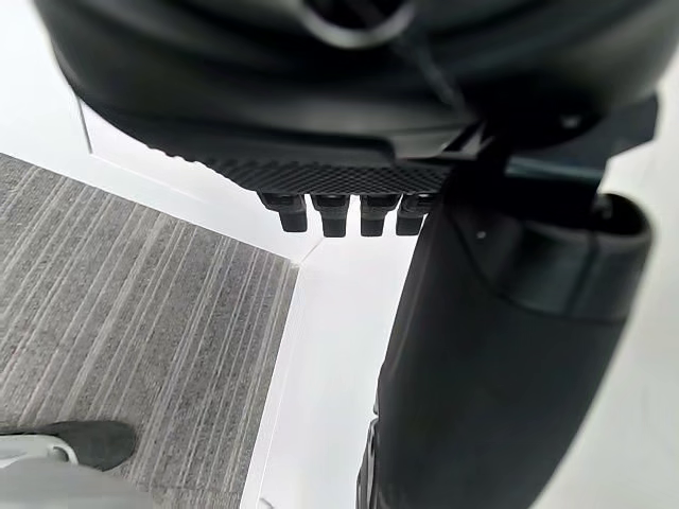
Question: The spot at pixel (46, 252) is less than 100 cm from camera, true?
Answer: Yes

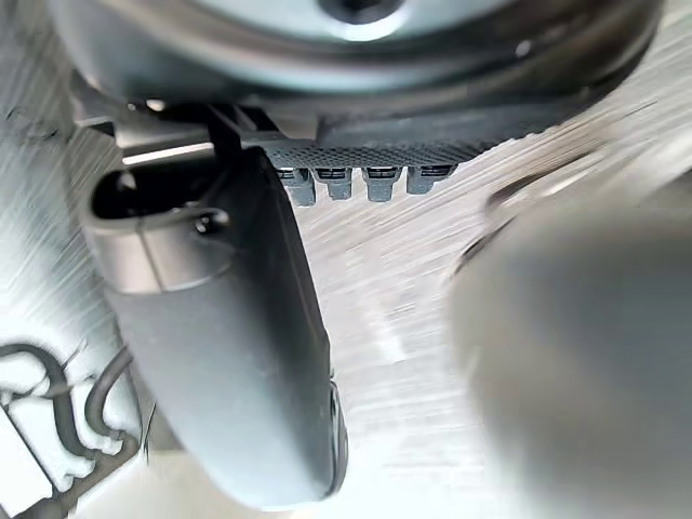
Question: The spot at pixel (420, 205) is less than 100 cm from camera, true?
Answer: Yes

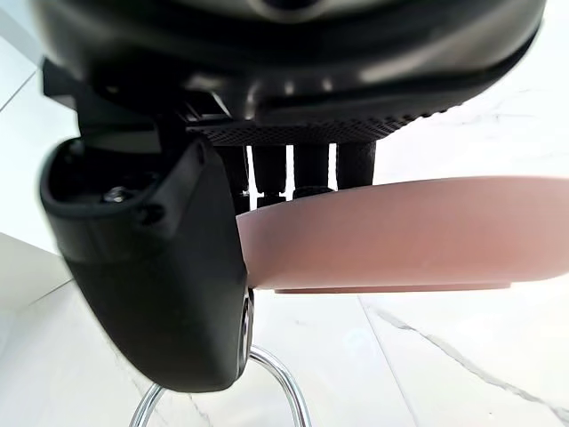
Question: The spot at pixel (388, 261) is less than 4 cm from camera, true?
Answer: No

